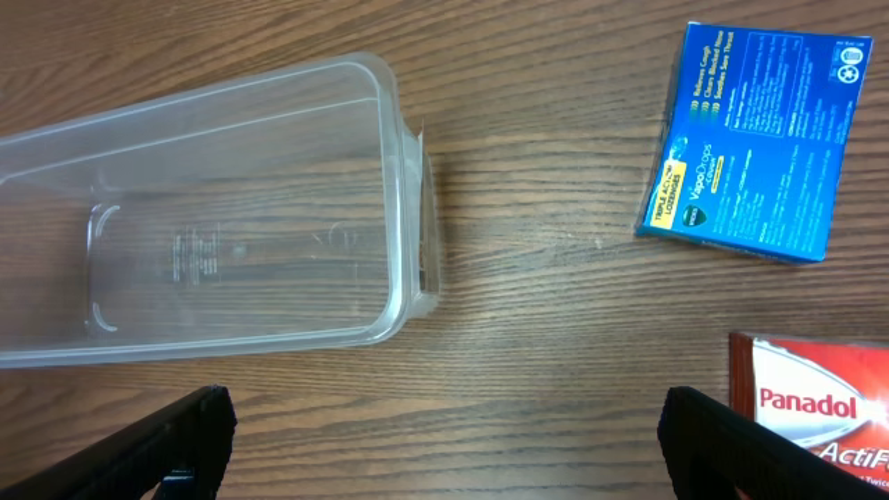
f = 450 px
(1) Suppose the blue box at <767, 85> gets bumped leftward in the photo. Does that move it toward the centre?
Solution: Yes.
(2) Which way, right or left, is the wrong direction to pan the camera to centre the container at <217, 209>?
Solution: Right.
